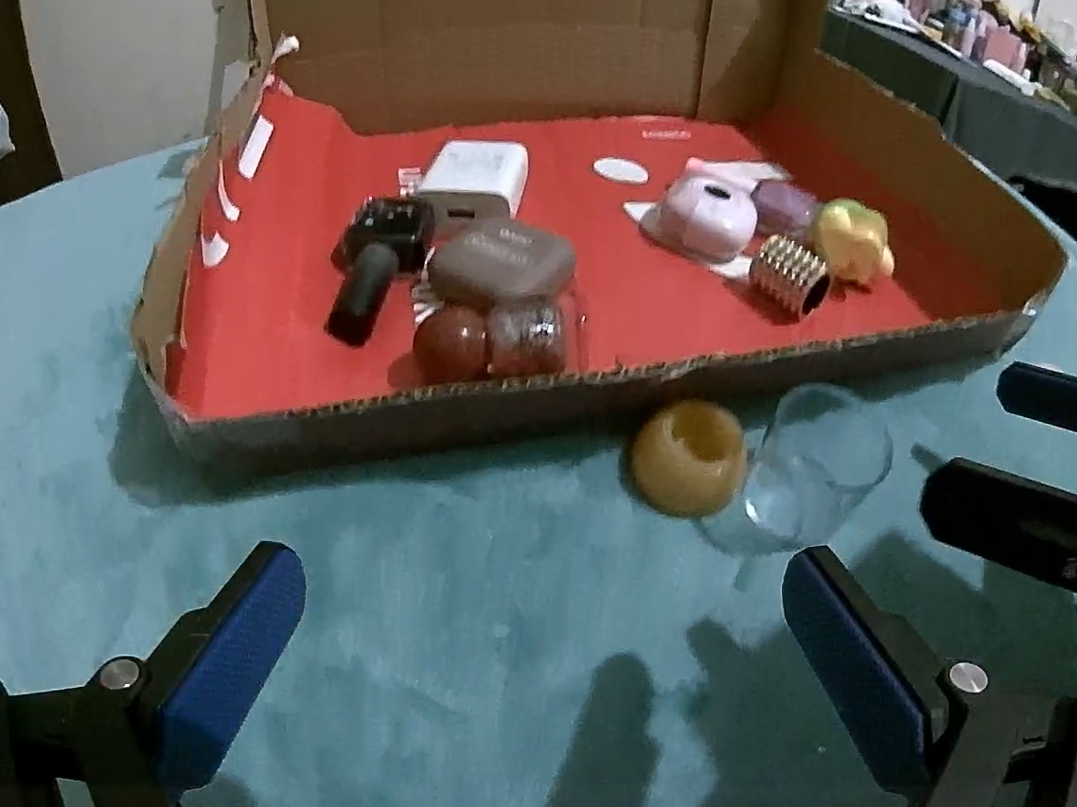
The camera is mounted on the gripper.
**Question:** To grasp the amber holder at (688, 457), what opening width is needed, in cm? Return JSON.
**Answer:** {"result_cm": 4}

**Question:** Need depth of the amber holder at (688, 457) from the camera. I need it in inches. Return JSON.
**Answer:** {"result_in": 6}

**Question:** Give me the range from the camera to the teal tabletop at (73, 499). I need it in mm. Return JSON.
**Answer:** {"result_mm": 152}

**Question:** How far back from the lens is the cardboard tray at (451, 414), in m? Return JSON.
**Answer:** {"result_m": 0.15}

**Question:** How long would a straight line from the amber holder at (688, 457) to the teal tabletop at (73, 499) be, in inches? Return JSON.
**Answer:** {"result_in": 8}

